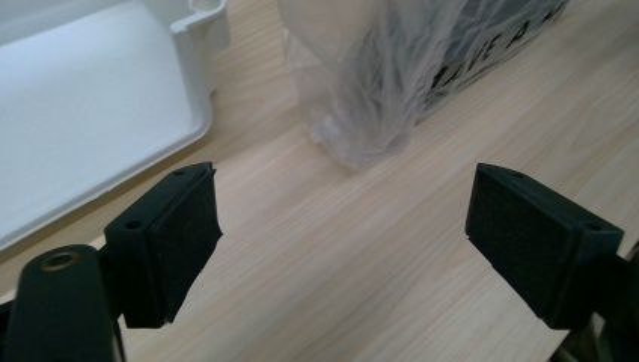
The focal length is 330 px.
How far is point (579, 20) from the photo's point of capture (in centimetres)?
32.0

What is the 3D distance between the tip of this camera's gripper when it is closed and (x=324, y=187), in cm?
10.2

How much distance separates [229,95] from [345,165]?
0.104 meters

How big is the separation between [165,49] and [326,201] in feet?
0.602

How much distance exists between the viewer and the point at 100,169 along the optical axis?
210 millimetres

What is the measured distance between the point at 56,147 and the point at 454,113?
28.3 cm

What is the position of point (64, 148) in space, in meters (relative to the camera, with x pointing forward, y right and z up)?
(0.215, -0.170, 0.022)

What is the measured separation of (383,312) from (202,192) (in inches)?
5.26

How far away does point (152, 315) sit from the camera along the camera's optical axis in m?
0.072

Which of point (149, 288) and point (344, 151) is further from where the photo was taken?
point (344, 151)

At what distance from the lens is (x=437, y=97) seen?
248 millimetres

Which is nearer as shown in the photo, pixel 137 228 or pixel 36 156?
pixel 137 228

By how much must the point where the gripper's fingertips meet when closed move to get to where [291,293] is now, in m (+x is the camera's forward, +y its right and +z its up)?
(0.070, -0.025, -0.055)

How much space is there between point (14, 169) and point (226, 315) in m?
0.167

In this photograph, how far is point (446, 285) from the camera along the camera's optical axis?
0.191m

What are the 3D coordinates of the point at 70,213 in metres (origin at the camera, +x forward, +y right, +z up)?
(0.195, -0.150, -0.019)

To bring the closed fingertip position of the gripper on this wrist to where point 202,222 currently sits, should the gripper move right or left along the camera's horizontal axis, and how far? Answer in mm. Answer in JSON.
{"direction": "left", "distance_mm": 42}

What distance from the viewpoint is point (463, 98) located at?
0.260 m

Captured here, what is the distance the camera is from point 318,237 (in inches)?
7.87

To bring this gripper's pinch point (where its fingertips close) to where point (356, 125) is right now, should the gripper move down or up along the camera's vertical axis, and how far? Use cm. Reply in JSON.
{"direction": "up", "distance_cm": 4.2}

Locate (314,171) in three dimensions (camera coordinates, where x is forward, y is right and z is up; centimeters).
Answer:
(22.1, -0.4, 0.7)

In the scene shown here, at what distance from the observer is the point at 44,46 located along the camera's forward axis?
0.836 feet

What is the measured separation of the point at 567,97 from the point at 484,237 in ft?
0.818

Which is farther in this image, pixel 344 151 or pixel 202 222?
pixel 344 151

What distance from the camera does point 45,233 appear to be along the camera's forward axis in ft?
0.621

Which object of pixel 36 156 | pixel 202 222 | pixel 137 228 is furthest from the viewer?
pixel 36 156

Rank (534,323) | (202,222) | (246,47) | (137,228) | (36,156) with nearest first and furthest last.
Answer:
(137,228) → (202,222) → (534,323) → (36,156) → (246,47)
